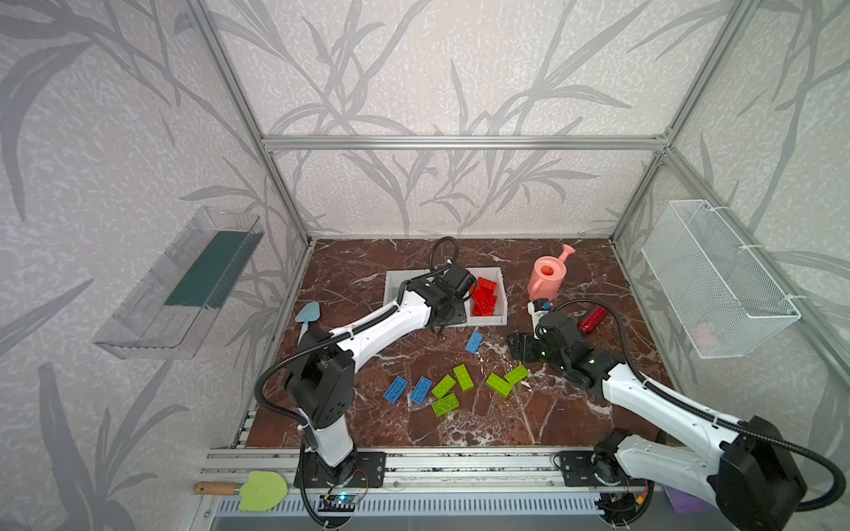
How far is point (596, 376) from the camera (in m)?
0.572
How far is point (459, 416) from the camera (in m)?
0.830
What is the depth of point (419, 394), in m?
0.845
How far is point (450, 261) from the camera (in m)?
0.699
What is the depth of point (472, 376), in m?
0.891
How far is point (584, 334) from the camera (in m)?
0.945
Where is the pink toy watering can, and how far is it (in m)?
(545, 281), 0.969 m
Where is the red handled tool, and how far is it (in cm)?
(595, 317), 97.4 cm
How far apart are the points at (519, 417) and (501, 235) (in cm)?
67.5
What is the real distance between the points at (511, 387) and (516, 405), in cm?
4.4
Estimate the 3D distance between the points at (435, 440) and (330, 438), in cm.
31.3
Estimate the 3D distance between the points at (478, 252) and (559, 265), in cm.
30.4
